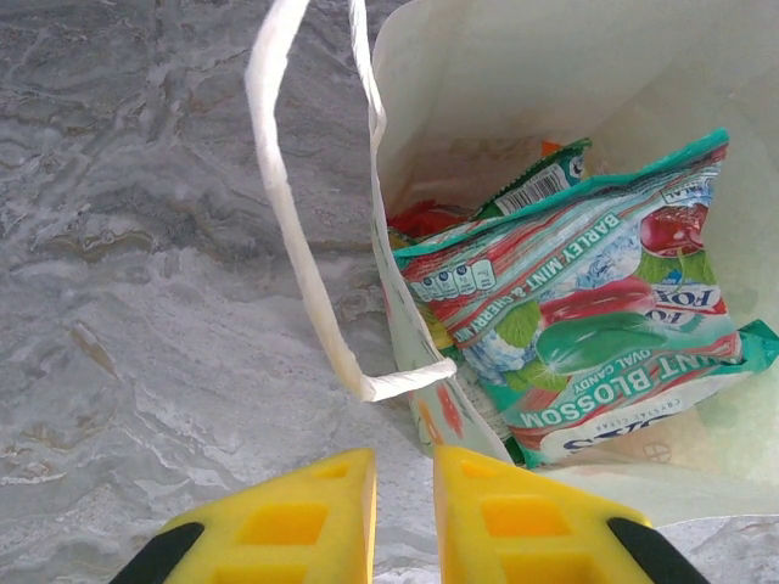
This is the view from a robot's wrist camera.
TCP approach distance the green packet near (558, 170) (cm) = 17
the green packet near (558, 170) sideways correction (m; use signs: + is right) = +0.08
